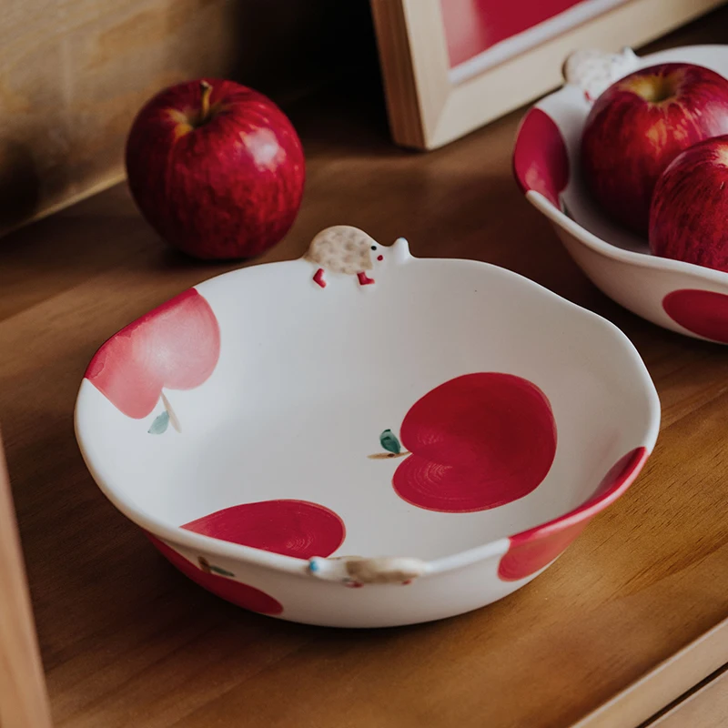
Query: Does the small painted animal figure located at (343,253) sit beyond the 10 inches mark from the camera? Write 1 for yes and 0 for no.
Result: 1
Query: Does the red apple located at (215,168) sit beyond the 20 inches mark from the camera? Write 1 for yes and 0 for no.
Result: 1
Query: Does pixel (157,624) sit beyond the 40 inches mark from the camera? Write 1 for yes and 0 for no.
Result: 0
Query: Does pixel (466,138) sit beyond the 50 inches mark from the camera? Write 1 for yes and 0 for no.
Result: 0
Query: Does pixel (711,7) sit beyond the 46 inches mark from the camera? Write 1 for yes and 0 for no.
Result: 0
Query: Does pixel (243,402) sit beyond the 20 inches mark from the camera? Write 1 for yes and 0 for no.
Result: 1
